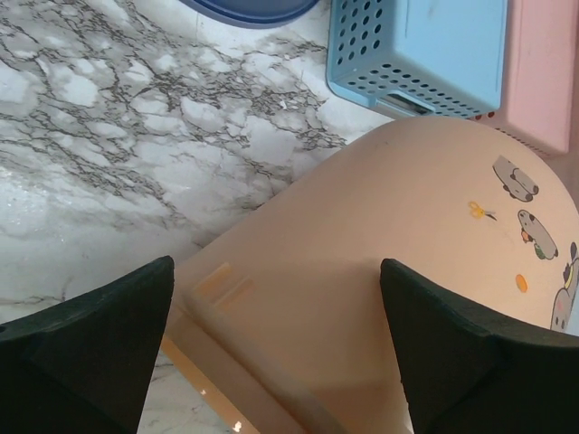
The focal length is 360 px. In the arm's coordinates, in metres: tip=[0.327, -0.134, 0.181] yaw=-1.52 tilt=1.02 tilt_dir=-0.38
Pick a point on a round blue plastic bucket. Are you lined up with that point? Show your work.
Round blue plastic bucket: pixel (250, 14)
Spot straight below the gripper: (276, 266)
Error right in the picture ~ 0.065 m (measured in the arm's xy plane; from this camera angle, the point appears left of the landing spot)
Error up in the picture ~ 0.204 m
Picture right, in the arm's axes = (cos(yaw), sin(yaw)) = (cos(-1.52), sin(-1.52)) = (0.051, -0.999)
Picture up, in the arm's axes = (-sin(yaw), cos(yaw)) = (0.999, 0.051)
Move = error right * picture right + error up * picture up = 0.065 * (0.051, -0.999) + 0.204 * (0.999, 0.051) = (0.207, -0.055) m
Target = tip + move = (0.327, -0.134) + (0.207, -0.055) = (0.534, -0.189) m
Distance to move = sqrt(0.207**2 + (-0.055)**2) = 0.214 m
Lined up (within 0.02 m)? 0.214 >= 0.02, so no
